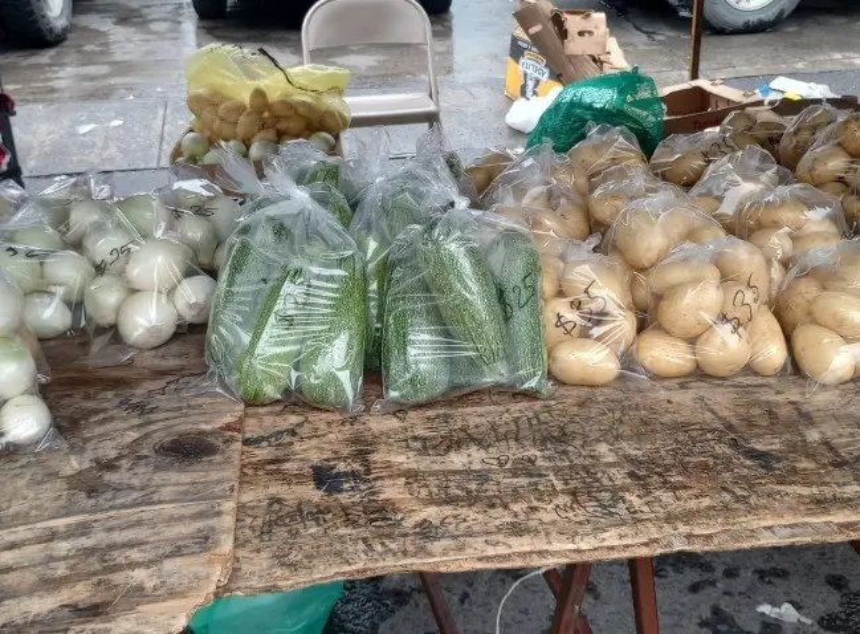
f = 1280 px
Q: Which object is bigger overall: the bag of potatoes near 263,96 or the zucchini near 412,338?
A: the bag of potatoes
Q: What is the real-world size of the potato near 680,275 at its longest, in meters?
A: approximately 0.09 m
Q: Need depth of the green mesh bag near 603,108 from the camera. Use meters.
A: approximately 2.30 m
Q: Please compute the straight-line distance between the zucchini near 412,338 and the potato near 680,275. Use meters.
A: approximately 0.35 m
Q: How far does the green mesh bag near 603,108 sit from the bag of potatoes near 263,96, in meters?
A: approximately 0.63 m
